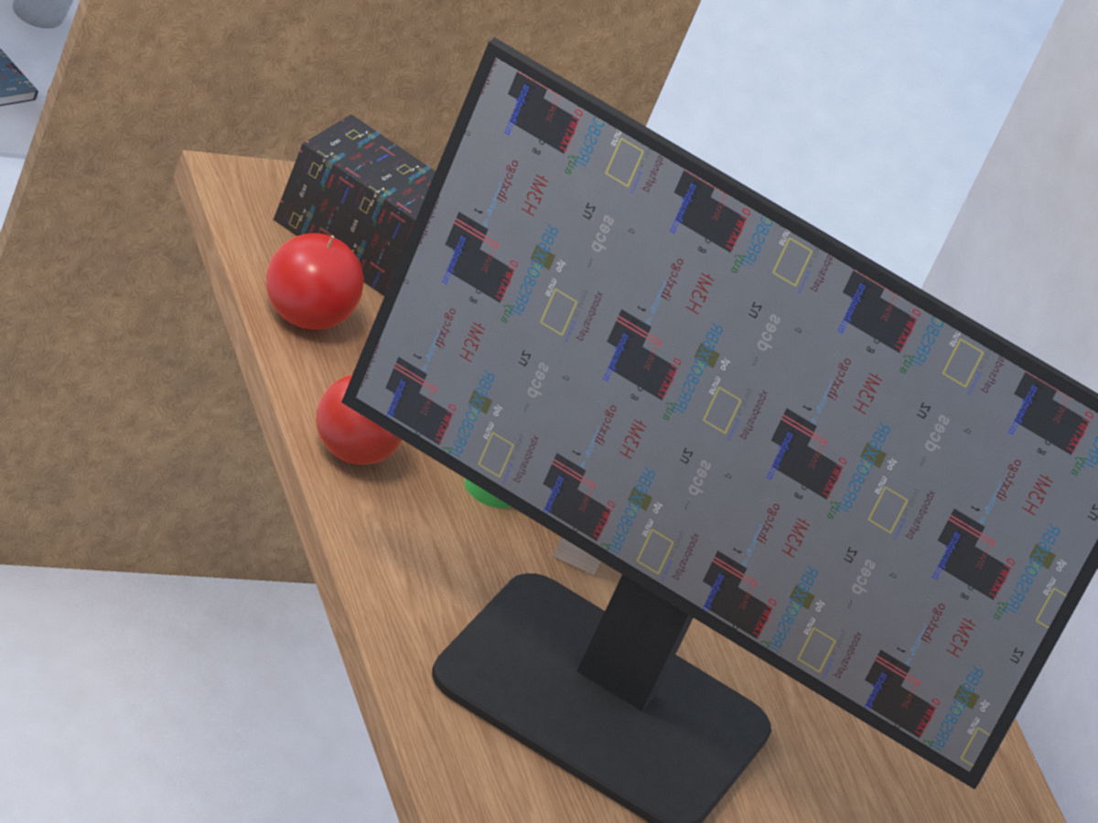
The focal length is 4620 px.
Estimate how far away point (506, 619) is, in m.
3.307
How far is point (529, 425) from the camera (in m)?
3.201
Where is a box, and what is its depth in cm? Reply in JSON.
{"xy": [356, 195], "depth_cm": 355.2}
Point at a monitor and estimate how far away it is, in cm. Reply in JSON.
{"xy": [719, 454], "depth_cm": 314.2}
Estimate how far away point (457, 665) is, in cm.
325.0
